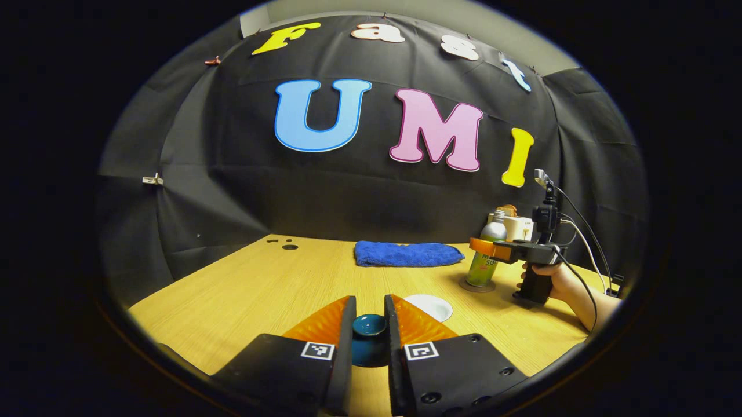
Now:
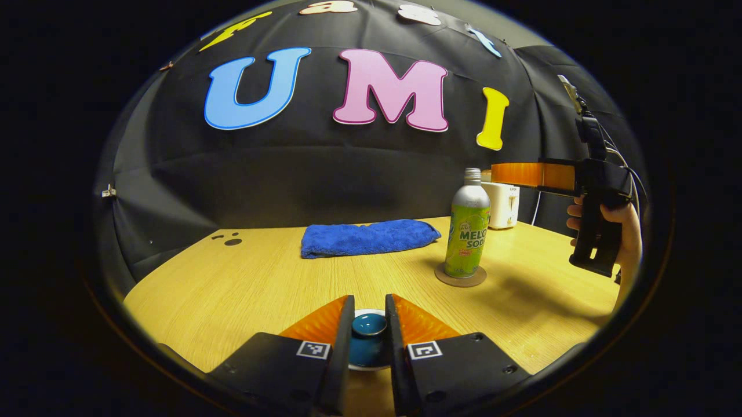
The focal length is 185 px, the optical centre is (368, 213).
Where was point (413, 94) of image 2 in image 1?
[453, 137]
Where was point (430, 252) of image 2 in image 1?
[455, 269]
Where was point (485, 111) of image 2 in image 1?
[512, 151]
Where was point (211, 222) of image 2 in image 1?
[264, 227]
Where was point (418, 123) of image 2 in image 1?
[456, 164]
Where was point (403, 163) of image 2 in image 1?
[440, 196]
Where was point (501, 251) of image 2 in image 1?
[511, 271]
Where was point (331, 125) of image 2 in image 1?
[387, 160]
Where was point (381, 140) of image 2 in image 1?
[425, 176]
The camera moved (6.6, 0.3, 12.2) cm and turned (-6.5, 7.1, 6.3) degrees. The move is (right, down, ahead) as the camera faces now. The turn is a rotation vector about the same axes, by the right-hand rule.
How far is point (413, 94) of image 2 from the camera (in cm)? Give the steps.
In image 1: (453, 137)
Lens distortion: too large to triangulate
Estimated depth ≈ 44.5 cm
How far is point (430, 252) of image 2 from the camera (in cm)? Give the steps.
In image 1: (455, 269)
Lens distortion: too large to triangulate
Estimated depth ≈ 39.1 cm
